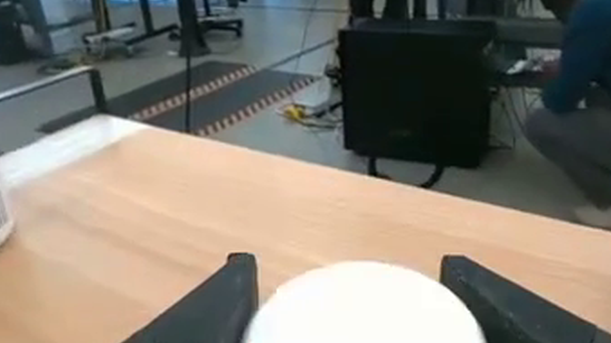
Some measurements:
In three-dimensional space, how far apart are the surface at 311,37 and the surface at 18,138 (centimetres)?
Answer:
218.8 cm
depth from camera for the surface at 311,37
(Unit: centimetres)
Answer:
438.3 cm
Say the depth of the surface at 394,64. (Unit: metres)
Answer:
2.281 m
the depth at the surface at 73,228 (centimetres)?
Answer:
25.4 cm
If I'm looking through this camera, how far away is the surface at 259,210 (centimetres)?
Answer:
25.7 cm
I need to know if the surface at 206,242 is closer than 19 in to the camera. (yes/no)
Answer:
yes
